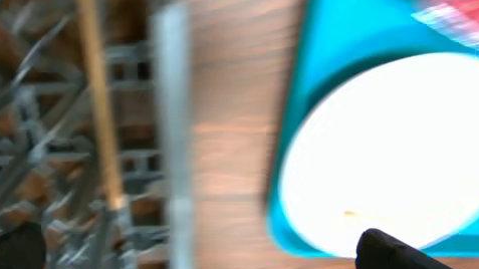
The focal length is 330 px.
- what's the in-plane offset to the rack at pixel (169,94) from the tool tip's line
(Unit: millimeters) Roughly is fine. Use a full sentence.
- To center the rack at pixel (169,94) on the tool axis, the gripper moves 13mm left and 24mm up.
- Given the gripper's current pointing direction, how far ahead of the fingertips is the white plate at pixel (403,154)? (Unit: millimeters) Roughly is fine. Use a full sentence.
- The forward offset of the white plate at pixel (403,154) from the gripper's fingertips along the approach axis is 165mm.
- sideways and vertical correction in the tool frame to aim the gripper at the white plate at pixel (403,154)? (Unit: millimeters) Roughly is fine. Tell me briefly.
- Move 170mm right and 71mm down.
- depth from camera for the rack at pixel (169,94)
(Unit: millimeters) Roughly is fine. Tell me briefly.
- The depth of the rack at pixel (169,94) is 134mm.
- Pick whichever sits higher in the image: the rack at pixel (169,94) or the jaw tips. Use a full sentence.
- The rack at pixel (169,94) is higher in the image.
